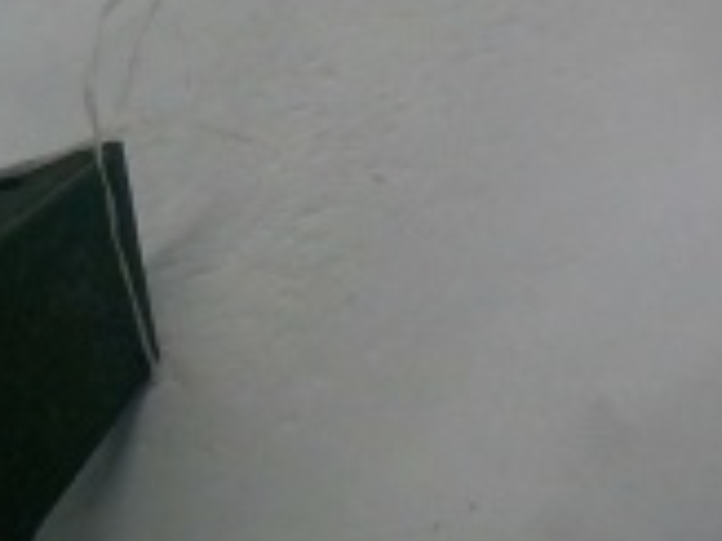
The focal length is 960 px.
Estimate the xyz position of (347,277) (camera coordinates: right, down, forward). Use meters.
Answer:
(-0.001, 0.001, 0.102)

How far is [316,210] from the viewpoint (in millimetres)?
105

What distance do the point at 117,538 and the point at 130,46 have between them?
0.177 feet

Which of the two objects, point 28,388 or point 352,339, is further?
point 352,339

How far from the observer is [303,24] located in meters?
0.11

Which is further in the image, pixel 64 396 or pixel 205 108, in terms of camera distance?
pixel 205 108

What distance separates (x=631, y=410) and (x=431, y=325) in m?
0.02

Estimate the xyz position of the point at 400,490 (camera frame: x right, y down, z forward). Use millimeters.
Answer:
(4, 21, 94)

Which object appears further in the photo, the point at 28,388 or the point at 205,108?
the point at 205,108

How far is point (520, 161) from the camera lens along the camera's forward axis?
10.3 centimetres

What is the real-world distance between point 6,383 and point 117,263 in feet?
0.05

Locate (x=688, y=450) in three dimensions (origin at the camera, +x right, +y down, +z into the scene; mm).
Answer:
(32, 17, 90)

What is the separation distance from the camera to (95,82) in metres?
0.12

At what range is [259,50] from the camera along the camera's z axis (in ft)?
0.37

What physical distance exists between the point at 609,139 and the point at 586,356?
0.03 metres

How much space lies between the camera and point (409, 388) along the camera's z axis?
9.7 cm

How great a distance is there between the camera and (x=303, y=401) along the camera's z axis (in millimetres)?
98

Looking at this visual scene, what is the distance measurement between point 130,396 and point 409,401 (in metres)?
0.03

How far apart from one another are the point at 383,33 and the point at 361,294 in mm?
32

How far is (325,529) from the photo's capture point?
94mm

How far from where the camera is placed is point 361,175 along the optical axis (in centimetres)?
10.6
